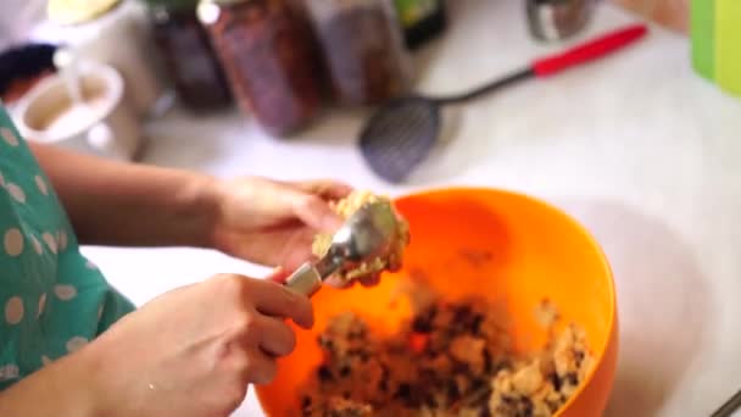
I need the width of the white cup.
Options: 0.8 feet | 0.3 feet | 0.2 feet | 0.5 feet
0.3 feet
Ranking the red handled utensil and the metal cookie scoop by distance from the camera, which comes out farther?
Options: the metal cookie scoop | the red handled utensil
the red handled utensil
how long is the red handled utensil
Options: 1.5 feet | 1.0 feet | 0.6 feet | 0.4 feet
1.0 feet
